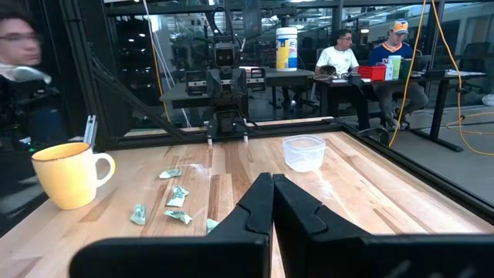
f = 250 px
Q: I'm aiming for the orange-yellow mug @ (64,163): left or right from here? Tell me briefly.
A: Measured against the claw, the orange-yellow mug @ (64,163) lies left.
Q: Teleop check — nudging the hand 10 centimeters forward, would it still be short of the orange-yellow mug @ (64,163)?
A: Yes.
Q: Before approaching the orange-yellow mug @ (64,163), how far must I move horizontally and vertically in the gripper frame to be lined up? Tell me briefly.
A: Go 32.4 centimeters left and 12.7 centimeters down.
